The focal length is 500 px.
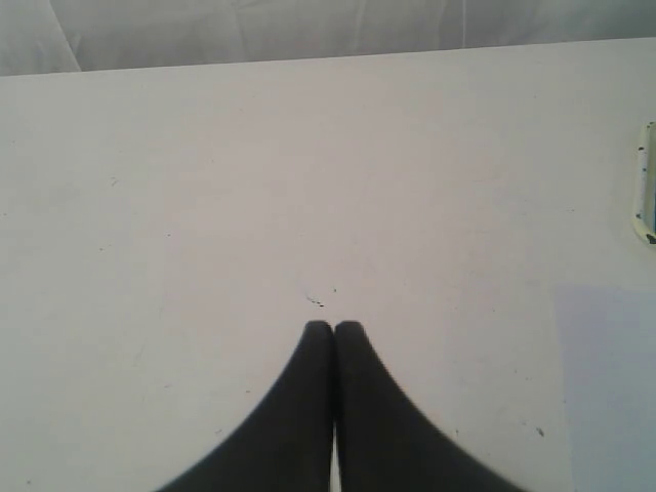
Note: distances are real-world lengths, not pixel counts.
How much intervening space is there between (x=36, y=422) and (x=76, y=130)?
38.3 cm

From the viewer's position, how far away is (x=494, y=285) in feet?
1.079

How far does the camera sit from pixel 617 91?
21.69 inches

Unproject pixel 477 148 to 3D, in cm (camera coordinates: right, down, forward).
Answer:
(14.3, -7.1, 47.7)

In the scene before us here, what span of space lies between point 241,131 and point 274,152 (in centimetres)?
6.4

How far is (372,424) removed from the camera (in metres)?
0.075

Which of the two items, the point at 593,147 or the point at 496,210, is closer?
the point at 496,210

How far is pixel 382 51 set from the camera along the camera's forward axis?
2.437 ft

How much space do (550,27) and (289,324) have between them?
621 millimetres

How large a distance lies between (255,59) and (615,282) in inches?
23.10

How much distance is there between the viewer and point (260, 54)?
745mm

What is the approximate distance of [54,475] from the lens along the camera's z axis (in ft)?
0.838

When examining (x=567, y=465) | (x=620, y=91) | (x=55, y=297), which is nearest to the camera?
(x=567, y=465)

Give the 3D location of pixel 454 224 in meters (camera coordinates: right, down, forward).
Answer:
(0.098, 0.001, 0.384)

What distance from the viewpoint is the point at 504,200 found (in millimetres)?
405

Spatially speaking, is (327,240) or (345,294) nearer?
(345,294)

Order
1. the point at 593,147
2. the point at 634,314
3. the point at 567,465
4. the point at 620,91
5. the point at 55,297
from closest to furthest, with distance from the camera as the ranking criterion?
the point at 567,465 < the point at 634,314 < the point at 55,297 < the point at 593,147 < the point at 620,91

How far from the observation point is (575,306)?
1.010 feet

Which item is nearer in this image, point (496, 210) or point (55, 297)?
point (55, 297)

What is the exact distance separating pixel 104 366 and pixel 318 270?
0.481 feet

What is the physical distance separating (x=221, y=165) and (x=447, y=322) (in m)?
0.275

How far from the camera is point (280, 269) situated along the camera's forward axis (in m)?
0.359

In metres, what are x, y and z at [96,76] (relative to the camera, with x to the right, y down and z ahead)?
(-0.324, -0.208, 0.721)
